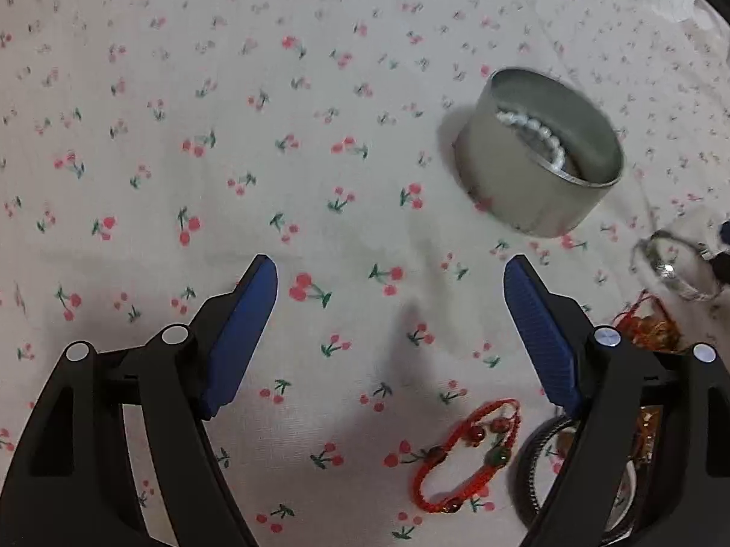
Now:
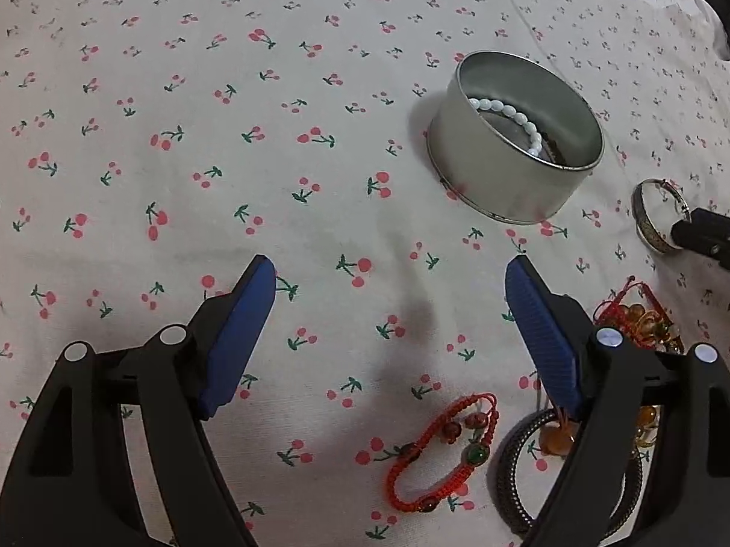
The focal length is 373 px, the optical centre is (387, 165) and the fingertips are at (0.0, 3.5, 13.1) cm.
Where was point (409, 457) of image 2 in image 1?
[435, 460]
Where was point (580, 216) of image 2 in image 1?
[598, 231]
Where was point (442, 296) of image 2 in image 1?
[470, 305]
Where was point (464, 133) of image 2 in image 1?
[492, 147]
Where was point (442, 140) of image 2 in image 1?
[471, 153]
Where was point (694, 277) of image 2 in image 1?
[704, 292]
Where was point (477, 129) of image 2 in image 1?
[505, 143]
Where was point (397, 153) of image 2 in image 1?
[427, 164]
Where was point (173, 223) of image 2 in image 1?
[206, 229]
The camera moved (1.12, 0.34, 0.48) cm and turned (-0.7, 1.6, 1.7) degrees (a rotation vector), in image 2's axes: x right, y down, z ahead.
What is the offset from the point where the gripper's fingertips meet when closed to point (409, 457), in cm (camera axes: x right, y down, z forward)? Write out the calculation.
Match in image 1: (435, 460)
Lens distortion: too large to triangulate
Depth: about 11.3 cm
Right of the camera: about 0.9 cm
Down from the camera: about 11.6 cm
From the fingertips = (right, down, depth) - fingertips = (0.9, 11.6, 11.3) - (0.0, 3.5, 13.1) = (0.9, 8.1, -1.8) cm
Would the fingertips close on that exact spot? no
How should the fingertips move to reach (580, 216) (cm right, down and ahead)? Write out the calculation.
Match in image 1: (598, 231)
Lens distortion: too large to triangulate
Depth: about 21.0 cm
Right of the camera: about 12.1 cm
Down from the camera: about 3.3 cm
From the fingertips = (right, down, depth) - fingertips = (12.1, 3.3, 21.0) - (0.0, 3.5, 13.1) = (12.1, -0.2, 7.9) cm
Would the fingertips close on that exact spot? no
